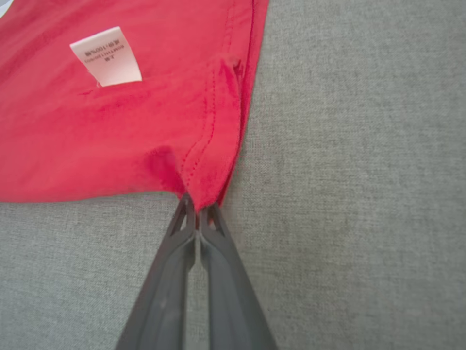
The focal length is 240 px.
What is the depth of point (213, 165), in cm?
10.8
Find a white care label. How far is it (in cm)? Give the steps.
Pixel: (107, 56)
Endpoints: (95, 34), (115, 84)
Size in the image = √((115 − 95)² + (84 − 34)²) = 54 px
Physical size ≈ 3.0 cm
Depth = focal length × physical size ÷ size in the image = 240 × 3.0 ÷ 54 = 13.3 cm
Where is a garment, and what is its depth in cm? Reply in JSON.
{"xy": [65, 131], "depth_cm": 14.9}
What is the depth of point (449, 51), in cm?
10.6
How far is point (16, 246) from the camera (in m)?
0.139
